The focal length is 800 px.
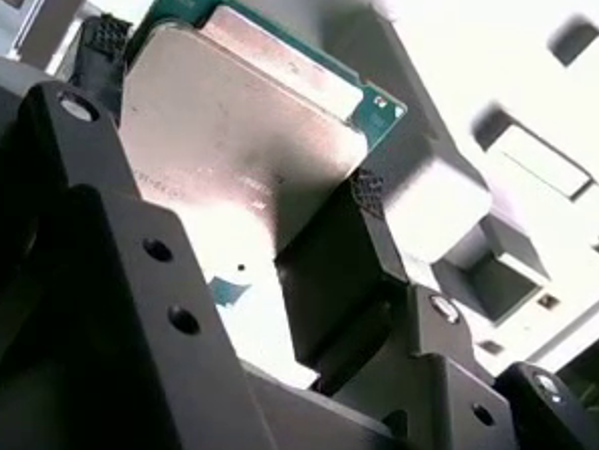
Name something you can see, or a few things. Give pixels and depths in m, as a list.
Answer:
- cpu (249, 111): 0.147 m

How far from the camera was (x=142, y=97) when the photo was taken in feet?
0.47

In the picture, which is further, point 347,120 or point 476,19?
point 476,19

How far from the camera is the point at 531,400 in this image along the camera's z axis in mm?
127

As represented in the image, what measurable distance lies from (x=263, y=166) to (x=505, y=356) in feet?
1.20

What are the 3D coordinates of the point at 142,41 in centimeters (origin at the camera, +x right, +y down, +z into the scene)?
(-2.8, -3.2, 14.3)

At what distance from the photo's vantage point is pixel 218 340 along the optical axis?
3.28 inches

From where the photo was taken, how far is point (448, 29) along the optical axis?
365 millimetres

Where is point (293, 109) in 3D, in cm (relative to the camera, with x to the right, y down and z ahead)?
(-0.2, -2.0, 14.9)

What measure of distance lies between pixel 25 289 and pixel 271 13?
0.27 metres

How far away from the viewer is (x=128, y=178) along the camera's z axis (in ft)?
0.34

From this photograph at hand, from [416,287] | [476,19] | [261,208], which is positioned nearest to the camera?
[416,287]

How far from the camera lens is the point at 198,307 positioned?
0.09m

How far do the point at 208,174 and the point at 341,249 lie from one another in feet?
0.09

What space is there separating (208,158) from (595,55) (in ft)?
0.90

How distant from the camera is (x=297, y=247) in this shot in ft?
0.53

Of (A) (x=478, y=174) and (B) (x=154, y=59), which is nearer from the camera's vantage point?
(B) (x=154, y=59)

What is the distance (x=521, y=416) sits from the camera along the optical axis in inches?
5.01
